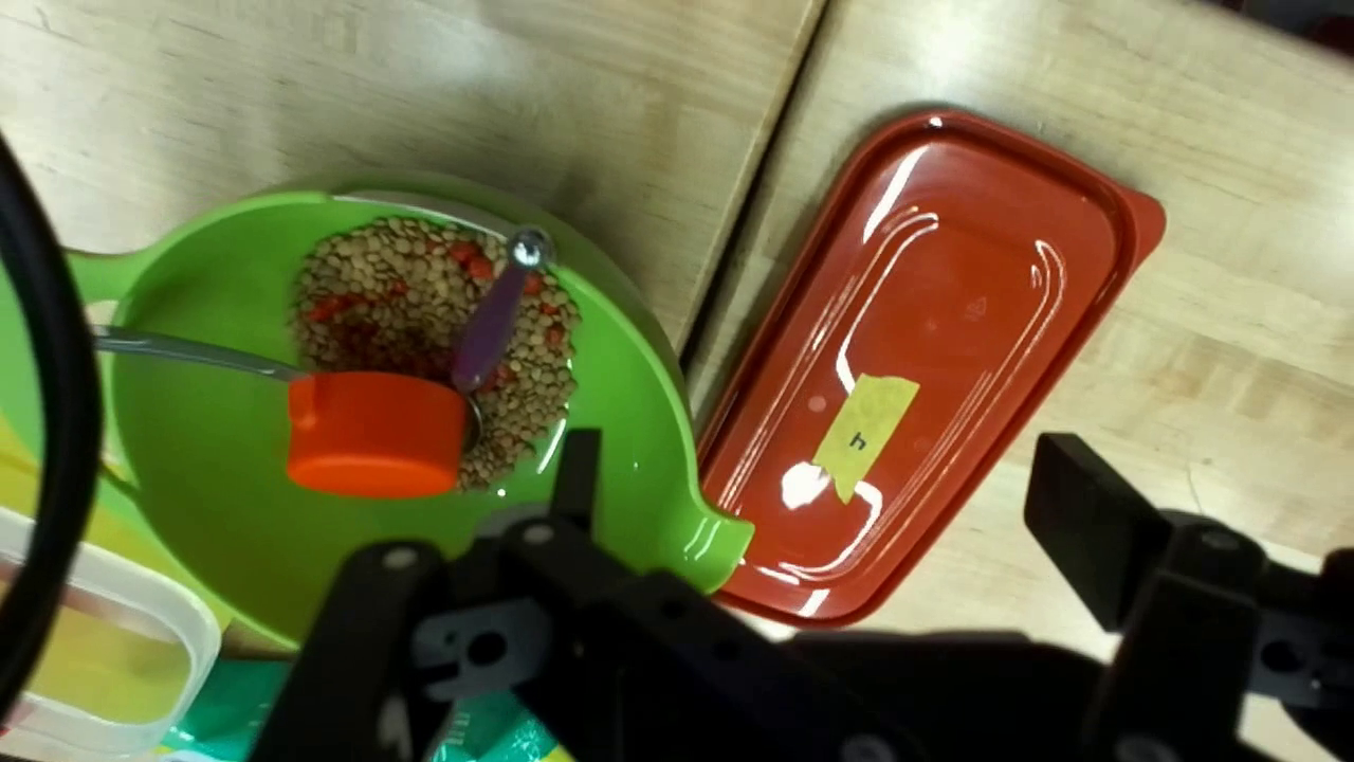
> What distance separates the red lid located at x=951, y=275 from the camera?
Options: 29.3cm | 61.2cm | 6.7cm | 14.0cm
29.3cm
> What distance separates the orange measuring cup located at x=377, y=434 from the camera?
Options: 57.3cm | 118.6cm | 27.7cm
27.7cm
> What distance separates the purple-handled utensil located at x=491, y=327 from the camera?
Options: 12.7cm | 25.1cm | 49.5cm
25.1cm
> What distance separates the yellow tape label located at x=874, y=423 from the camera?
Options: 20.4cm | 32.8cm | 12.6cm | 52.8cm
32.8cm
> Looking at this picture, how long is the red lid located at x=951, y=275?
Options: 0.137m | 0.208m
0.208m
